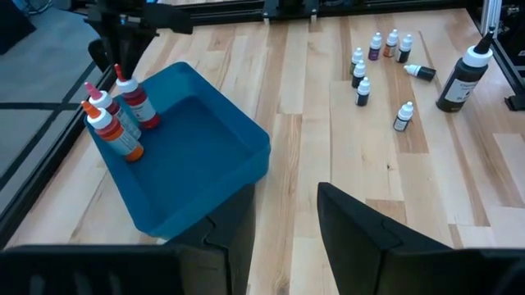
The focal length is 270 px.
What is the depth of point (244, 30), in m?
0.610
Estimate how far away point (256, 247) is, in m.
0.323
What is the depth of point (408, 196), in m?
0.332
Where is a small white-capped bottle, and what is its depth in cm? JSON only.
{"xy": [405, 113], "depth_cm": 36.4}
